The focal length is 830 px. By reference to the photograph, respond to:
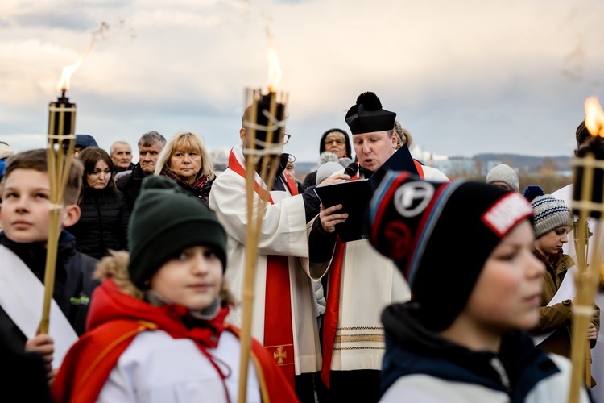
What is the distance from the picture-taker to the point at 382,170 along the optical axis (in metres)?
5.07

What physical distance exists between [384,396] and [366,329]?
2.96 metres

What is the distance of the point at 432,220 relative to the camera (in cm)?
236

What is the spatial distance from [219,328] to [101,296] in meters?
0.44

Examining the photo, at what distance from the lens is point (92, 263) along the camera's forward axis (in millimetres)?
3678

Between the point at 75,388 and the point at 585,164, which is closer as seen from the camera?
the point at 585,164

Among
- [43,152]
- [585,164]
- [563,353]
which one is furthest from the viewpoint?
[563,353]

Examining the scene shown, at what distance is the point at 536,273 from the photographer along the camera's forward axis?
7.56 ft

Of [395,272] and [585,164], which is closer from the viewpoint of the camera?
[585,164]

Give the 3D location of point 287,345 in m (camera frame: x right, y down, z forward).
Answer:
(-0.10, 0.99, 5.68)

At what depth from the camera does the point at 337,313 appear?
546 cm

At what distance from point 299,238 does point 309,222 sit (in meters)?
0.14

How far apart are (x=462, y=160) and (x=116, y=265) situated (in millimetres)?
9752

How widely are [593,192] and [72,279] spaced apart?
7.54 feet

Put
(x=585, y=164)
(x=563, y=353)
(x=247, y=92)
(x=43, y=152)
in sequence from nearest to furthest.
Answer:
(x=585, y=164) → (x=247, y=92) → (x=43, y=152) → (x=563, y=353)

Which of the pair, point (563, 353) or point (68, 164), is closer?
point (68, 164)

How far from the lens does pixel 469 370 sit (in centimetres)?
230

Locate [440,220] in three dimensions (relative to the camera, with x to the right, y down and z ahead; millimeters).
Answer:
(396, 54, 2359)

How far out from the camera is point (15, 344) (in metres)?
2.04

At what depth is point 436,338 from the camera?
2.31 m

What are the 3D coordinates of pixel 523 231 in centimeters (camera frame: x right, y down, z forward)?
(64, 9, 238)

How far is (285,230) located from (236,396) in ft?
8.82

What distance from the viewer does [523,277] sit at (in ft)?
7.59
